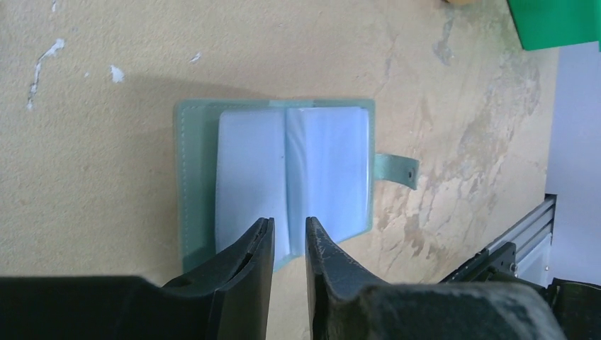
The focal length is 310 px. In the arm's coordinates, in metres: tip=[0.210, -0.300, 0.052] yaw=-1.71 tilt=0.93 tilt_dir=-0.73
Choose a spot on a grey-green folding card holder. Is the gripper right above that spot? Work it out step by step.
Grey-green folding card holder: pixel (197, 115)
Where the gripper would land: (258, 212)
Offset right in the picture ≈ -0.031 m
Offset up in the picture ≈ 0.053 m
Picture right, in the arm's axes = (cos(yaw), sin(yaw)) = (cos(-1.71), sin(-1.71)) = (-0.139, -0.990)
Picture up, in the arm's axes = (-sin(yaw), cos(yaw)) = (0.990, -0.139)
Move = offset right * picture right + offset up * picture up = -0.031 * (-0.139, -0.990) + 0.053 * (0.990, -0.139) = (0.057, 0.023) m
Target = tip + move = (0.210, -0.300) + (0.057, 0.023) = (0.267, -0.277) m
Length of the move = sqrt(0.057^2 + 0.023^2) = 0.061 m
Lined up (within 0.02 m)? 0.061 >= 0.02, so no
